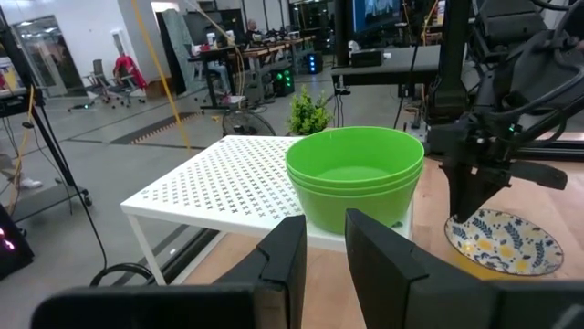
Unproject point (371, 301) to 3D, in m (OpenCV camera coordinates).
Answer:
(0.021, 0.036, 0.078)

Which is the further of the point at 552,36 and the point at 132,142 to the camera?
the point at 132,142

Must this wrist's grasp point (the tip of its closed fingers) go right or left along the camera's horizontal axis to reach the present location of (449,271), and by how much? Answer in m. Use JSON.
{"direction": "right", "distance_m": 0.022}

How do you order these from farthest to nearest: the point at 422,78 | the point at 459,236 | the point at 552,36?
1. the point at 422,78
2. the point at 459,236
3. the point at 552,36

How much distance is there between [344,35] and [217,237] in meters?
0.875

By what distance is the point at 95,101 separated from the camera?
18.059 ft

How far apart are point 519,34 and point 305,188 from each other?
35.8cm

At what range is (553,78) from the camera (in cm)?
30.7

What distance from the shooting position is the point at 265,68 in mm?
4852

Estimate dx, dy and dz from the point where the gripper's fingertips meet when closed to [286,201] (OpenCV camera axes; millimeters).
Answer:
(-18, 17, 204)

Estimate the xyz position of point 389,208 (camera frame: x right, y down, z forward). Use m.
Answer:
(0.073, 0.032, 0.228)

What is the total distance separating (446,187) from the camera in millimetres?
585

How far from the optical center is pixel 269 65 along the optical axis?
4974 mm

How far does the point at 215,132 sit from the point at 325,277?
3460mm

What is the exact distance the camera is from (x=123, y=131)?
4.237 metres

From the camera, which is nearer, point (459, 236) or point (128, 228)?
point (459, 236)

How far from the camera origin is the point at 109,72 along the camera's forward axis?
531.3 centimetres

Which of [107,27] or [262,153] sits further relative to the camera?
[107,27]

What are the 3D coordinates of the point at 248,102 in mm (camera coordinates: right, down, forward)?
(-714, -1002, 4601)

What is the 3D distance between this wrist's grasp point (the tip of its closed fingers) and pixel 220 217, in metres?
0.214

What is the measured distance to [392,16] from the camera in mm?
1323

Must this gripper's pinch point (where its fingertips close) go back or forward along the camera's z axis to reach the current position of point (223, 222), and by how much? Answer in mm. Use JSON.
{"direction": "forward", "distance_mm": 186}

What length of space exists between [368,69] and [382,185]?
0.987m

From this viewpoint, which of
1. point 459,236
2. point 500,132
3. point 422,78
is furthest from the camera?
point 422,78

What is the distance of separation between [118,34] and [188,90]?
1601 mm

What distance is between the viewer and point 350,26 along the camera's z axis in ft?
3.428

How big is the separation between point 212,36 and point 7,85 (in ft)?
8.346
